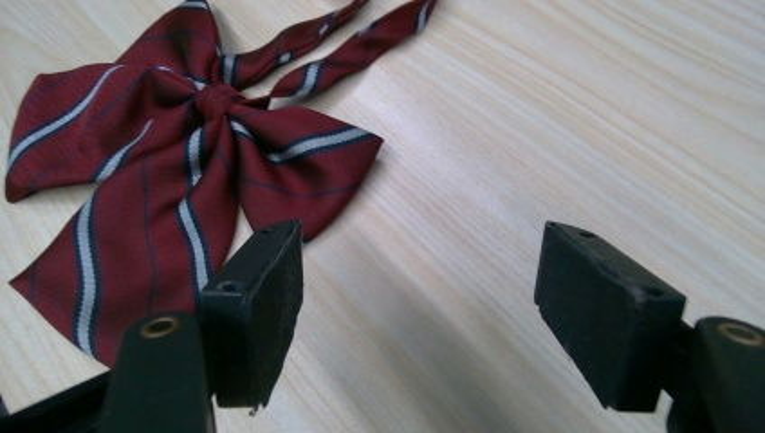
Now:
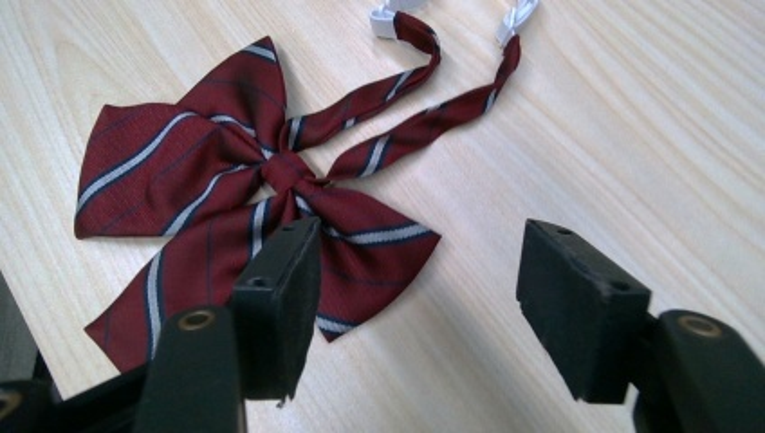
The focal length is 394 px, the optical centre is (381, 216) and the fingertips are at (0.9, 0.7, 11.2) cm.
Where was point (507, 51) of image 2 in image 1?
out of view
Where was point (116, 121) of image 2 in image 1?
[49, 85]
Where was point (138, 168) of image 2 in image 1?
[71, 123]
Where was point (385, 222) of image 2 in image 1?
[322, 129]
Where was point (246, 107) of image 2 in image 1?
[180, 54]
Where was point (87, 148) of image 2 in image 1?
[19, 111]
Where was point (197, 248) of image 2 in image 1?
[132, 187]
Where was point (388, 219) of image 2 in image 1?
[327, 126]
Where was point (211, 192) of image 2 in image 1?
[146, 133]
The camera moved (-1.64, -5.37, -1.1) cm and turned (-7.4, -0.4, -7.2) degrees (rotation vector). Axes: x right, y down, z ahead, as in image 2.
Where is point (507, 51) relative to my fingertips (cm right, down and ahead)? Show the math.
In image 1: out of view, so can't triangulate
Depth by eye ≈ 17.1 cm
Right of the camera = (x - centre x) × depth / focal length = (507 - 381) × 17.1 / 394 = 5.5 cm
Down from the camera = (y - centre y) × depth / focal length = (51 - 216) × 17.1 / 394 = -7.2 cm
Offset = (right, down, depth) - fingertips = (5.5, -7.2, 17.1) - (0.9, 0.7, 11.2) = (4.6, -7.9, 5.9) cm
Would the fingertips close on that exact spot? no
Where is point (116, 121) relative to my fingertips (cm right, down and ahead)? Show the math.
In image 1: (49, 85)
Lens distortion: small
With the camera's turn undone = (49, 85) rotated by (7.4, 0.4, 7.2) degrees = (57, -17)
Shift in y = -17 - 121 = -138 px
Pixels from centre = -17 - 216 = -233 px
Depth = (focal length × move down - pixels from centre × move ahead) / shift = (394 × (-5.37) - (-233) × (-1.1)) / (-138) = (-2115.78 - 256.3) / (-138) = -2372.08 / (-138) = 17.2 cm
Right of the camera = (x - centre x) × depth / focal length = (116 - 381) × 17.2 / 394 = -11.6 cm
Down from the camera = (y - centre y) × depth / focal length = (121 - 216) × 17.2 / 394 = -4.1 cm
Offset = (right, down, depth) - fingertips = (-11.6, -4.1, 17.2) - (0.9, 0.7, 11.2) = (-12.5, -4.8, 6.0) cm
Would the fingertips close on that exact spot? no
